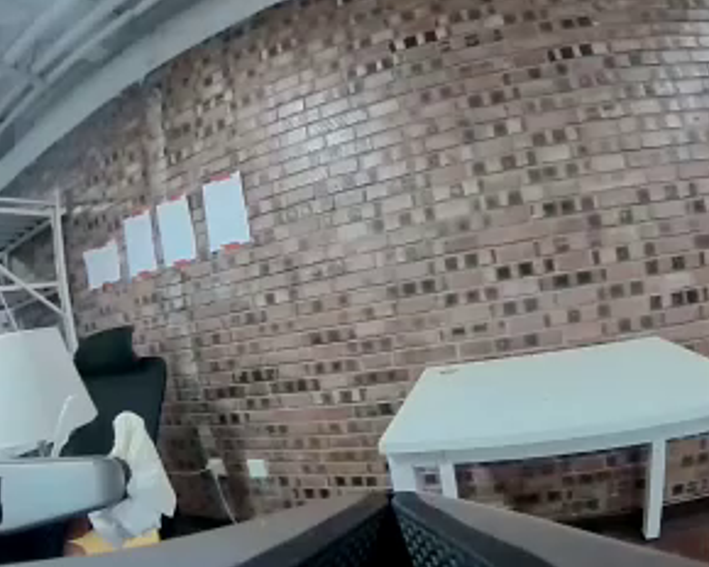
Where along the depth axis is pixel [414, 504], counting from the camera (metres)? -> 0.09
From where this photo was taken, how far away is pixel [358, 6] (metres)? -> 1.34
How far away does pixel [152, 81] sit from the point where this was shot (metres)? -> 1.73
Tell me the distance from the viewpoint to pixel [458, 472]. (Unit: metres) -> 1.23
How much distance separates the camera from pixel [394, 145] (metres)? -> 1.30
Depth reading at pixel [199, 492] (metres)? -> 1.66
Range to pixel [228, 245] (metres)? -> 1.55
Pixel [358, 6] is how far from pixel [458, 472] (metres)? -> 1.90
